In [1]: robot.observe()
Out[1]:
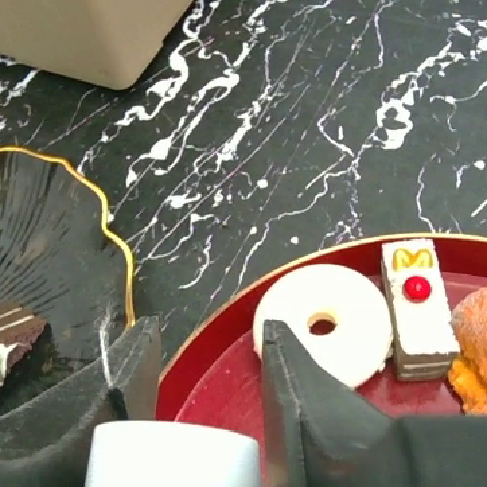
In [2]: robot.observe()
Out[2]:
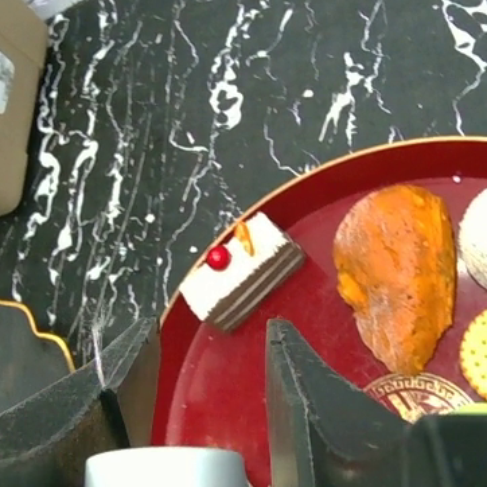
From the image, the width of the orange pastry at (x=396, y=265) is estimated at 5.9 centimeters.
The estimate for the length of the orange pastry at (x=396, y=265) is 9.5 centimeters.
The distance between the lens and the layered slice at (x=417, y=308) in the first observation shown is 27.7 centimeters.
